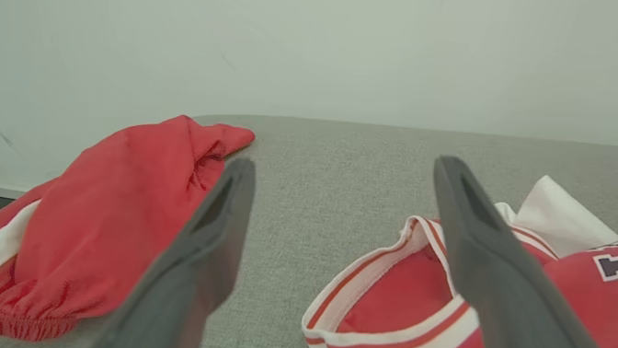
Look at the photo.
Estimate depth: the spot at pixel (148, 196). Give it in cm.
33.7 cm
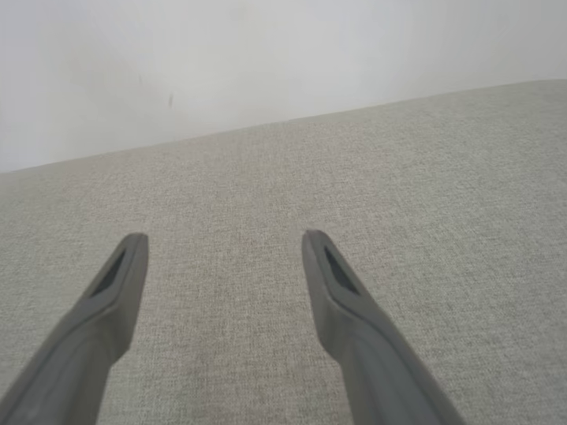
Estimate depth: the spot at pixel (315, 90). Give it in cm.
54.4 cm
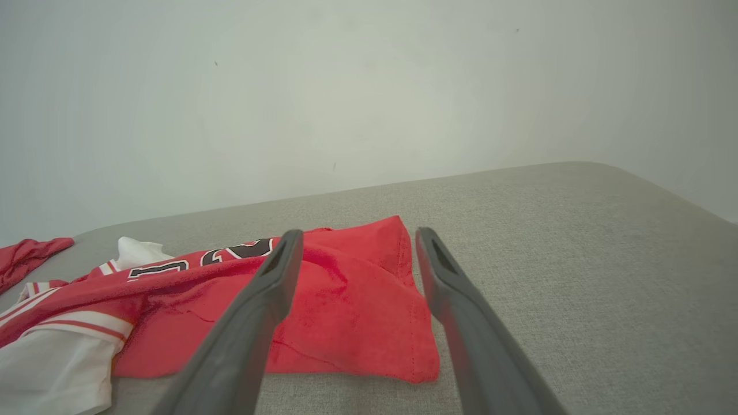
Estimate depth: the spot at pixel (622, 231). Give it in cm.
27.6 cm
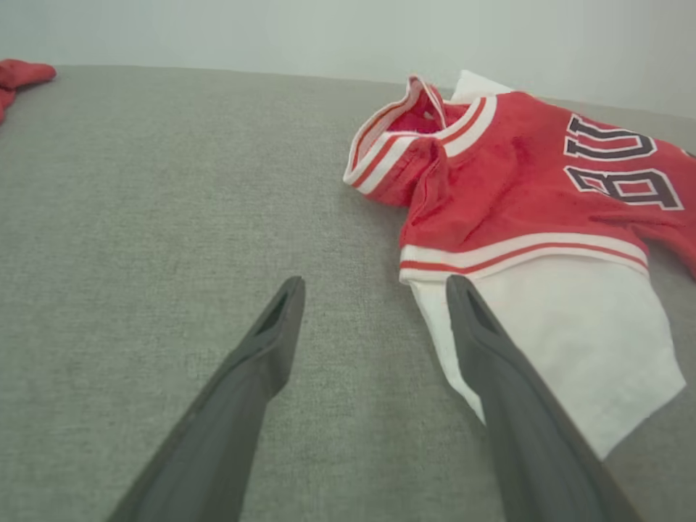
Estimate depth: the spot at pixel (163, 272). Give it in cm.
17.8 cm
